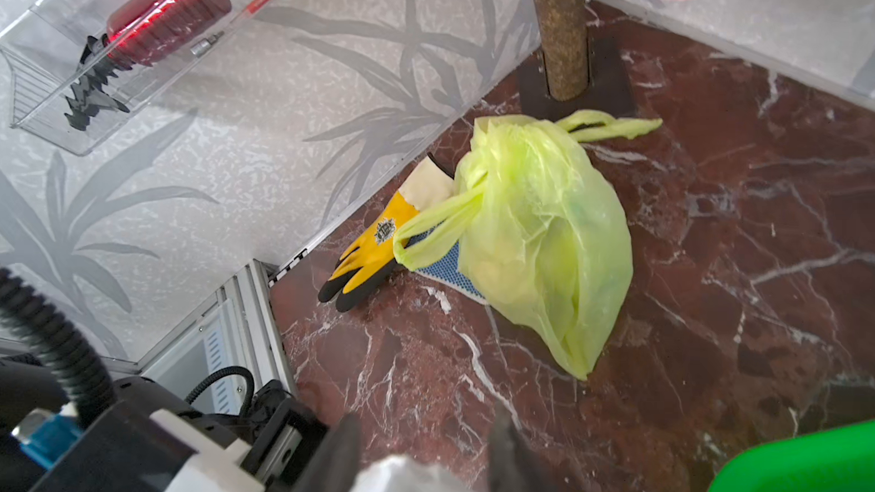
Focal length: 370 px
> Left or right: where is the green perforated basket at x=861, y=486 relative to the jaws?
Right
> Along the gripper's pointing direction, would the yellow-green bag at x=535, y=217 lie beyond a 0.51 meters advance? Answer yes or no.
No
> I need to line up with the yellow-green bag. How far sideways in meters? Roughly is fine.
0.10 meters right
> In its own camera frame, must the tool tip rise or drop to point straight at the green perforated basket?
Down
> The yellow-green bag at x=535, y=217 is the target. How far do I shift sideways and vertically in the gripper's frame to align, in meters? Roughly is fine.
0.10 meters right, then 0.06 meters down
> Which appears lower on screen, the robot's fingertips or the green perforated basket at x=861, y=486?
The green perforated basket at x=861, y=486
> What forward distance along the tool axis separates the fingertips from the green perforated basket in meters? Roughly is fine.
Approximately 0.10 meters
